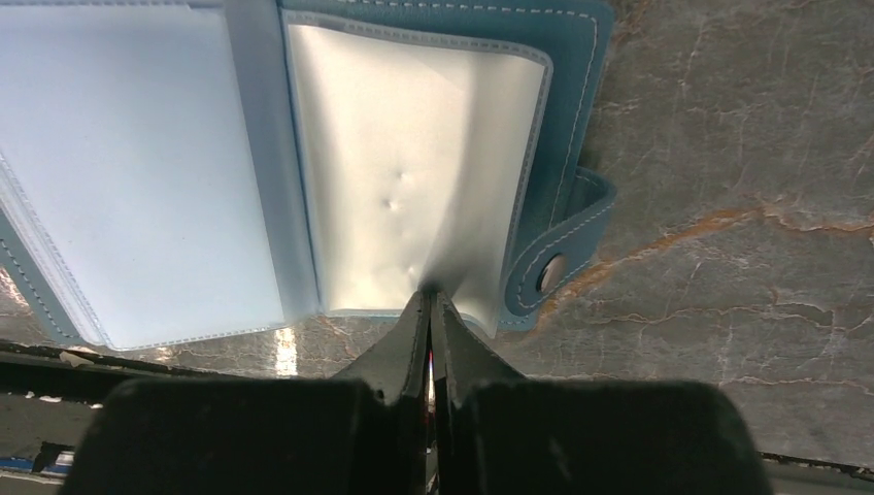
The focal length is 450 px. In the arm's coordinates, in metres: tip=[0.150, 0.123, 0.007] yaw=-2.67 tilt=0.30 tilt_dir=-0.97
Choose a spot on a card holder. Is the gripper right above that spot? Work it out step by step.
Card holder: at (280, 162)
Spot straight below the gripper: (431, 299)
Error right in the image ≈ -0.039 m
Error up in the image ≈ 0.050 m
Image right, in the arm's axes = (cos(yaw), sin(yaw)) = (cos(-2.67), sin(-2.67)) = (-0.891, -0.454)
Image up, in the arm's axes = (-sin(yaw), cos(yaw)) = (0.454, -0.891)
Move = error right × image right + error up × image up = -0.039 × (-0.891, -0.454) + 0.050 × (0.454, -0.891) = (0.057, -0.027) m
New position = tip + move = (0.150, 0.123) + (0.057, -0.027) = (0.207, 0.096) m
Length of the move = √(0.057² + (-0.027)²) = 0.063 m
Lined up (within 0.02 m)? 0.063 ≥ 0.02, so no
